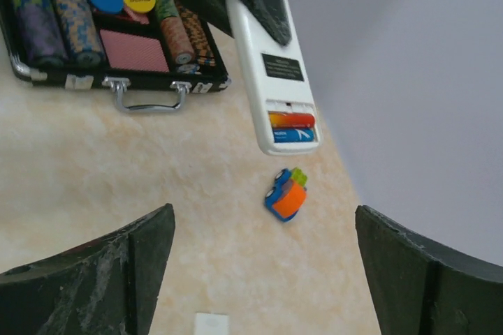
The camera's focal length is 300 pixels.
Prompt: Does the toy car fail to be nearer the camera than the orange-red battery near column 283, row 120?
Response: yes

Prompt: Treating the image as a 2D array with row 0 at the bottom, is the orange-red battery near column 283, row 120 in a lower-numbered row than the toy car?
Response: no

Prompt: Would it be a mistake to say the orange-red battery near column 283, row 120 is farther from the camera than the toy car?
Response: yes

